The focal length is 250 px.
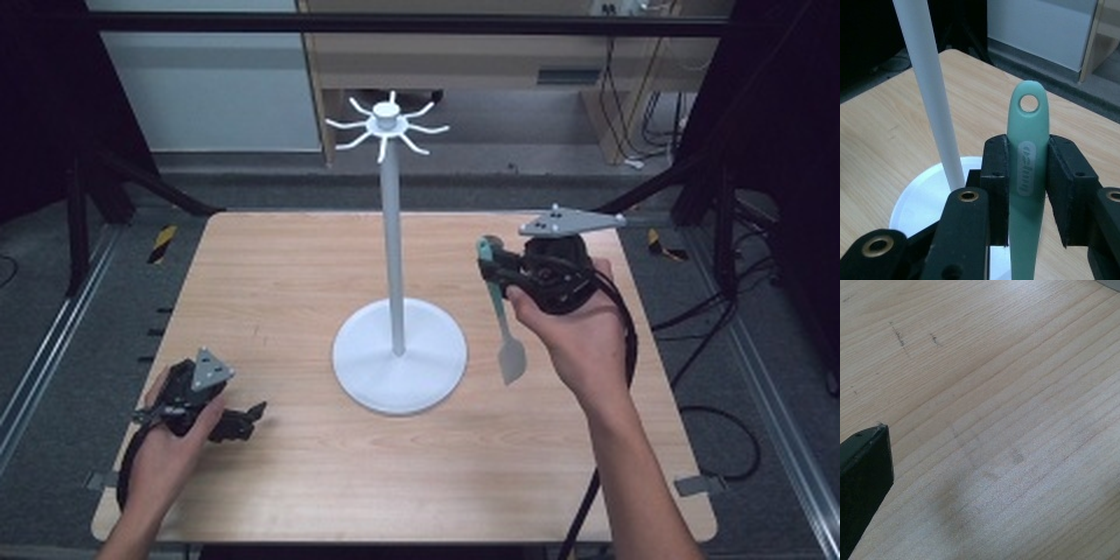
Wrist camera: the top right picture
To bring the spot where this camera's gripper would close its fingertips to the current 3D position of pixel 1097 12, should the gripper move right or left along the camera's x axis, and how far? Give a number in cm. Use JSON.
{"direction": "right", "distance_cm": 57.0}

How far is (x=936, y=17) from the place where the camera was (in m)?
1.683

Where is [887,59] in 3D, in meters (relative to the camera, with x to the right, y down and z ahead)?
(-0.562, -0.497, 1.610)

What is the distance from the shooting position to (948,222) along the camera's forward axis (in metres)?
0.061

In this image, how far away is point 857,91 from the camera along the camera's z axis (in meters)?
1.568

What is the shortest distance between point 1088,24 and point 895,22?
109.2cm

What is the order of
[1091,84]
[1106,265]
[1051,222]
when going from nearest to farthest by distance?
[1106,265], [1051,222], [1091,84]

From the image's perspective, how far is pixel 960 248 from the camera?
2.09 inches

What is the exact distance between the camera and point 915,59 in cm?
17.4

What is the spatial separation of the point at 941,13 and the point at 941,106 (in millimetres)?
1645

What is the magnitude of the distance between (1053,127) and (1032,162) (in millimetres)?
388

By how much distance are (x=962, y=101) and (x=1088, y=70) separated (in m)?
1.238

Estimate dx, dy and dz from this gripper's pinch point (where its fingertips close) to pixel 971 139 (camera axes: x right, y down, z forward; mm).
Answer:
(-35, -8, 354)

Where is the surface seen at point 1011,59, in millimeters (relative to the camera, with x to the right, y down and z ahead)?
(221, -544, 1709)

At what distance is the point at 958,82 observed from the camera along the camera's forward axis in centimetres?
58.7

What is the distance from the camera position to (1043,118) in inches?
3.76

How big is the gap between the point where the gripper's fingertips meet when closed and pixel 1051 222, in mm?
271

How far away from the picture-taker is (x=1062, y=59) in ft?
4.865

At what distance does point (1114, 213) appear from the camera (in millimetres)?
60

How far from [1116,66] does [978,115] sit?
4.882 feet

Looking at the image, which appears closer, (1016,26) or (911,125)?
(911,125)

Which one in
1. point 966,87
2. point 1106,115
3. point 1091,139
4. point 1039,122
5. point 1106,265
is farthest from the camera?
point 1106,115

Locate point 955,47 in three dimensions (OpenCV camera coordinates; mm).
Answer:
(-151, -601, 1662)

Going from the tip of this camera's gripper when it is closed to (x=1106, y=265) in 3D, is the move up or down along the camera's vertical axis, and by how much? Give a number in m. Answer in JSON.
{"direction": "down", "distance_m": 0.027}

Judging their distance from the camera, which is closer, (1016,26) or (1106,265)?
(1106,265)

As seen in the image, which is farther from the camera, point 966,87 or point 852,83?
point 852,83

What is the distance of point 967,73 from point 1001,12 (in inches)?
47.17
